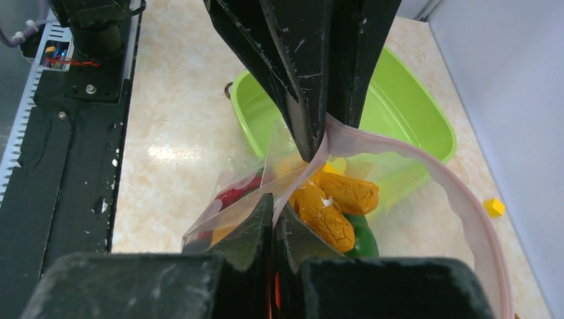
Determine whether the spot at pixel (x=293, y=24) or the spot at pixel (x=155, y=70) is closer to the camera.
the spot at pixel (x=293, y=24)
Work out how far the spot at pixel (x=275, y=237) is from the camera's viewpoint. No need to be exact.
4 inches
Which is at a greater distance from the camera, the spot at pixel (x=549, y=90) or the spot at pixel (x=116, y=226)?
the spot at pixel (x=549, y=90)
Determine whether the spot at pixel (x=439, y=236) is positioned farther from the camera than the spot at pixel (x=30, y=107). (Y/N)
Y
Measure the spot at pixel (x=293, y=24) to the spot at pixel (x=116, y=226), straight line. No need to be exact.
15 inches
